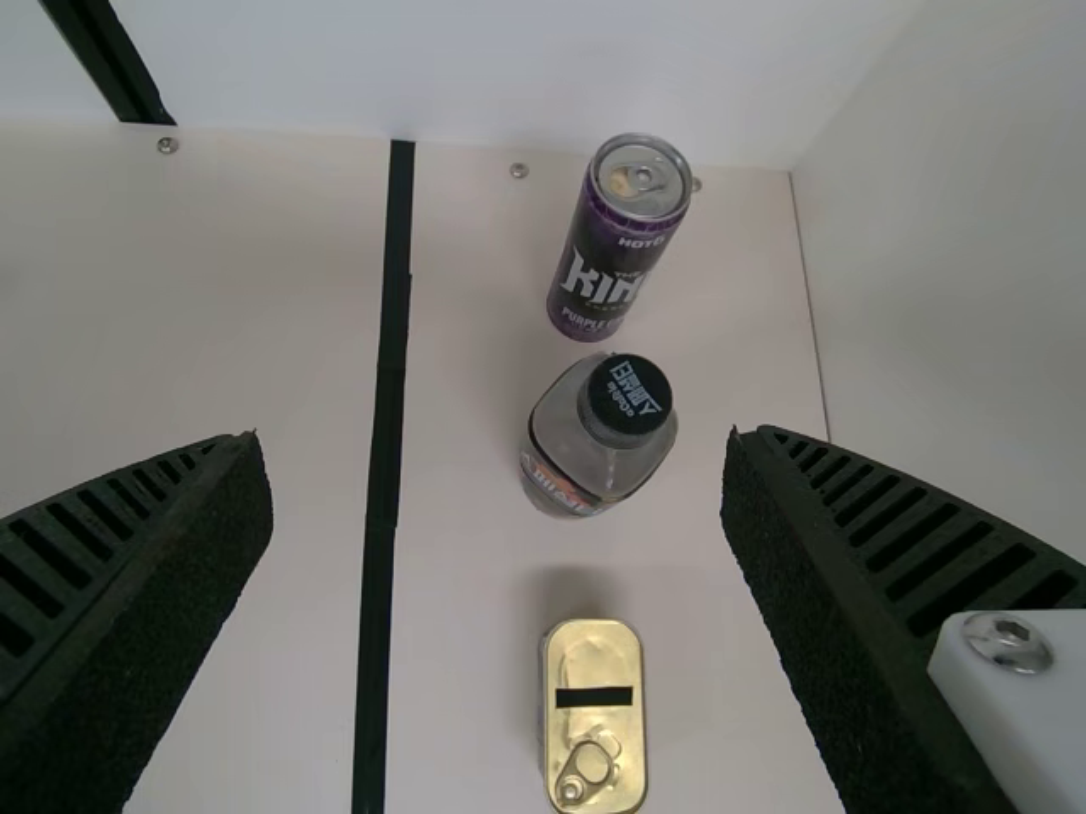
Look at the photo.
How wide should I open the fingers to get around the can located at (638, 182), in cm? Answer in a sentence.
The estimated width of the can located at (638, 182) is 5.4 cm.
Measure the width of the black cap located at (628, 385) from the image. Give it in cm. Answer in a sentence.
The real-world width of the black cap located at (628, 385) is close to 3.7 cm.
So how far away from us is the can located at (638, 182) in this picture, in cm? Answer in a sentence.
The distance between the lens and the can located at (638, 182) is 34.2 cm.
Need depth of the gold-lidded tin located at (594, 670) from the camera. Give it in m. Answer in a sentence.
Seen from the camera, the gold-lidded tin located at (594, 670) lies at a depth of 0.366 m.
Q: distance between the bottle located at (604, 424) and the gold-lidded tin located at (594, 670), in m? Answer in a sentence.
Measured point to point, the bottle located at (604, 424) and the gold-lidded tin located at (594, 670) are 0.160 m apart.
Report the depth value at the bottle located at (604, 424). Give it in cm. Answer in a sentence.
The range from the camera to the bottle located at (604, 424) is 28.4 cm.
